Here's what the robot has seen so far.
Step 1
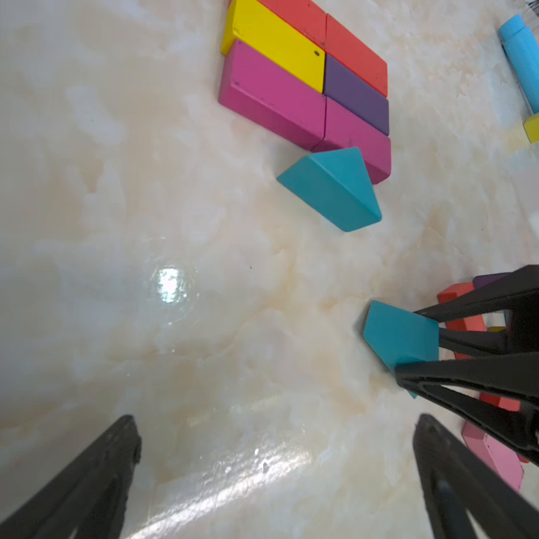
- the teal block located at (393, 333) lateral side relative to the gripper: right
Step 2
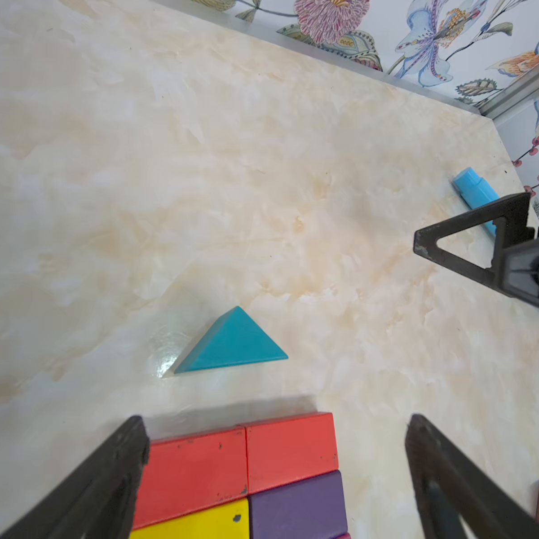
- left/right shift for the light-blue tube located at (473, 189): 0.256 m to the right
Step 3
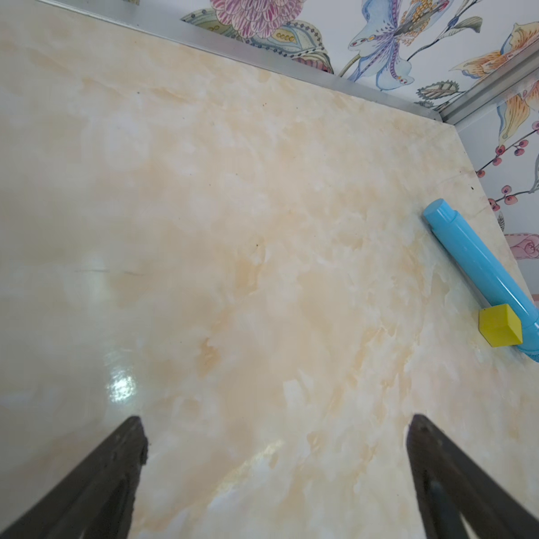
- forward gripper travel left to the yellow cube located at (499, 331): 0.195 m
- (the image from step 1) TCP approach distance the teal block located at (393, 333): 0.075 m
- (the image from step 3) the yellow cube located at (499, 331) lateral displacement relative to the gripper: 0.237 m to the right
